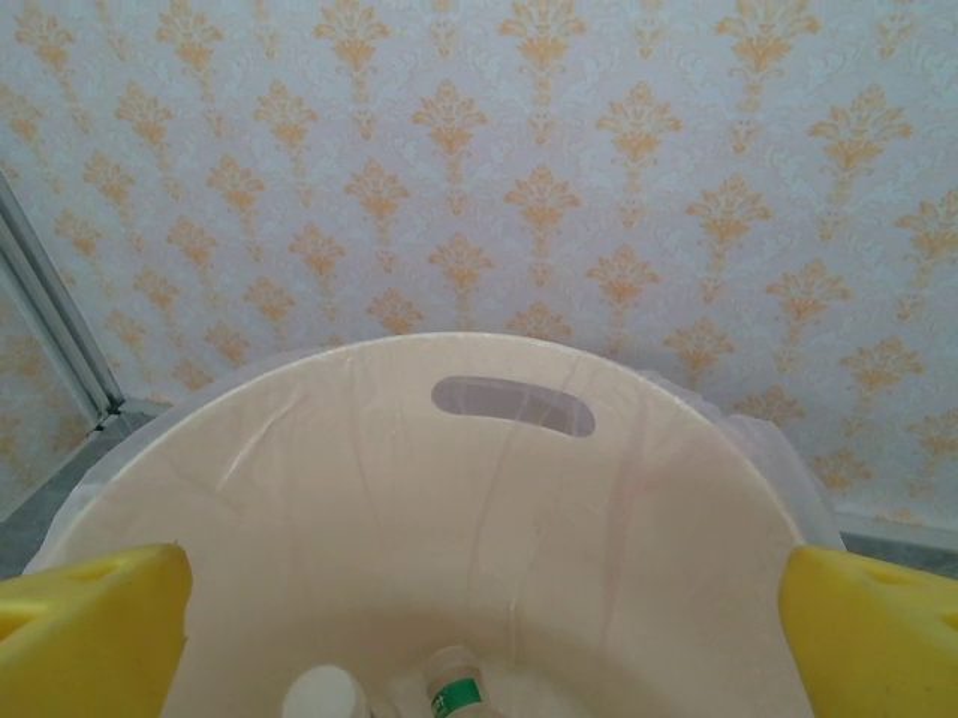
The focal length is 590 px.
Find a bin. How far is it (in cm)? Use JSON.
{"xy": [383, 501], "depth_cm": 34.7}
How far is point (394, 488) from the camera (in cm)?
34.5
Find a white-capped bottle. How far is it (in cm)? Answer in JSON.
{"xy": [454, 676], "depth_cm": 40.7}
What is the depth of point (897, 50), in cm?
35.5
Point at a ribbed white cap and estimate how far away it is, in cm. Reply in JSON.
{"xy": [324, 691], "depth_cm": 28.8}
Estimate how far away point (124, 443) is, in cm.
23.5
